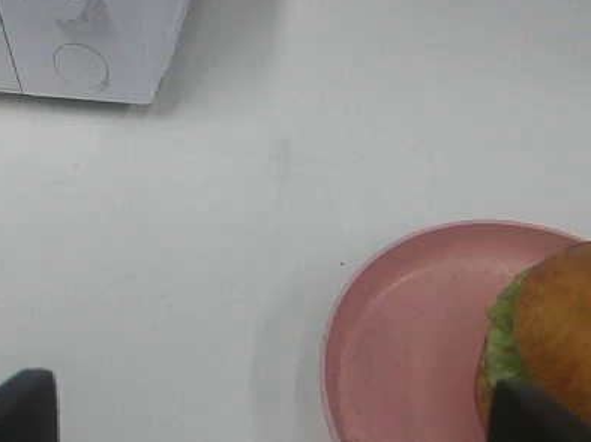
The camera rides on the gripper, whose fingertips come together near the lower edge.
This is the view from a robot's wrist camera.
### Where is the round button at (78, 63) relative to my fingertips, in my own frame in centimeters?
left 12.2 centimeters / up 0.1 centimeters / forward 39.2 centimeters

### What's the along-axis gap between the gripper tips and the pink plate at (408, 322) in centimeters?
25.8 centimeters

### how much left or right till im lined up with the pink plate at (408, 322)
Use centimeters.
right 7.4 centimeters

